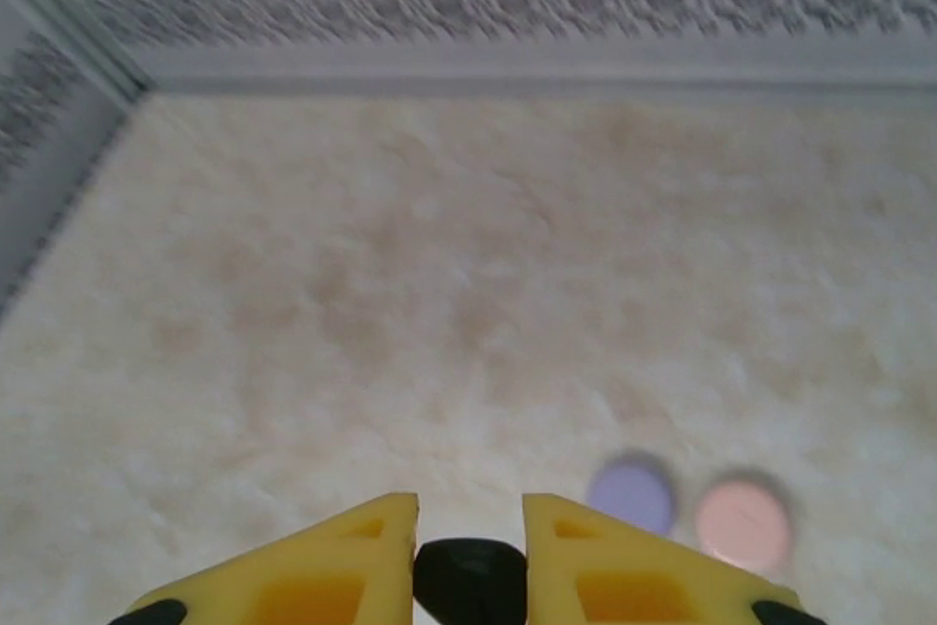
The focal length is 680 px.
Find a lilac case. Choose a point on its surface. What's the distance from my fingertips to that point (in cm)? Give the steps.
Where the fingertips would meet: at (472, 528), depth ~ 9.3 cm
Lilac case: at (631, 494), depth ~ 38.1 cm
Ahead = object depth - fingertip depth = 38.1 - 9.3 = 28.8 cm
Right of the fingertips ~ 9.2 cm
Down from the fingertips ~ 8.9 cm
Straight-line distance = sqrt(ahead**2 + right**2 + down**2) = sqrt(28.8**2 + 9.2**2 + 8.9**2) = 31.5 cm
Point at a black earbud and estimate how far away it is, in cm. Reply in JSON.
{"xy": [471, 589], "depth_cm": 9.0}
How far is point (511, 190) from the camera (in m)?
0.539
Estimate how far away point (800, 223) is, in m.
0.449
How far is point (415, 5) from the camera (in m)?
0.579
